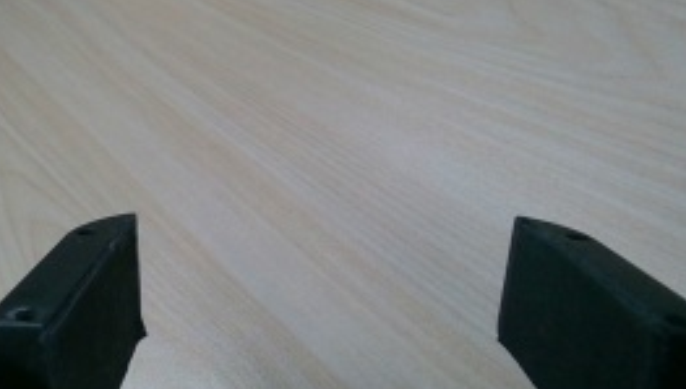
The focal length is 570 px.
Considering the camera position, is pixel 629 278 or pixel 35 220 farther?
pixel 35 220

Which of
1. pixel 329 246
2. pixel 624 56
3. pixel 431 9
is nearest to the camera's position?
pixel 329 246

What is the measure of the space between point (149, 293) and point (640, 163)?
0.142 meters

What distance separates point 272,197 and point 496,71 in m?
0.083

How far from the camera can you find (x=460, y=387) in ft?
0.438

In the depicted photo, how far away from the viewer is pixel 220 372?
0.146 metres

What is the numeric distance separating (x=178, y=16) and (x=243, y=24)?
3.8 cm

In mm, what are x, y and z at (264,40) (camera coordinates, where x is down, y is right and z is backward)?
(-63, -33, -232)

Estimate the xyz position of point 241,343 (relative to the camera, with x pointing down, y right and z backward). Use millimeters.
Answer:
(40, -28, -150)

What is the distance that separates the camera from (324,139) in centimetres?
19.0

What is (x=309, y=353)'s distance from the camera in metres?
0.145

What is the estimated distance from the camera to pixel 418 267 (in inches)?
6.09

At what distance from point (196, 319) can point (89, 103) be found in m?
0.125

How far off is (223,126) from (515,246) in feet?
0.431

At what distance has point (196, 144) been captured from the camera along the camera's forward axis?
0.661ft

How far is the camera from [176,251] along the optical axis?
0.174 meters

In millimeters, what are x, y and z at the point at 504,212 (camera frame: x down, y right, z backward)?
(5, 43, -160)

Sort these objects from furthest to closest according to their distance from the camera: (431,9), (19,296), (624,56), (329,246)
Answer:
(431,9)
(624,56)
(329,246)
(19,296)

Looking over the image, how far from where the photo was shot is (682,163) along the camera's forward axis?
0.521ft

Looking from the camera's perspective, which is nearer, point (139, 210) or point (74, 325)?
point (74, 325)

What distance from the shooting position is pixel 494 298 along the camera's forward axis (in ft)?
0.477

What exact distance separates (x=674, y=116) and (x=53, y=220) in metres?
0.198

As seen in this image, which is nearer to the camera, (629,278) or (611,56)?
(629,278)
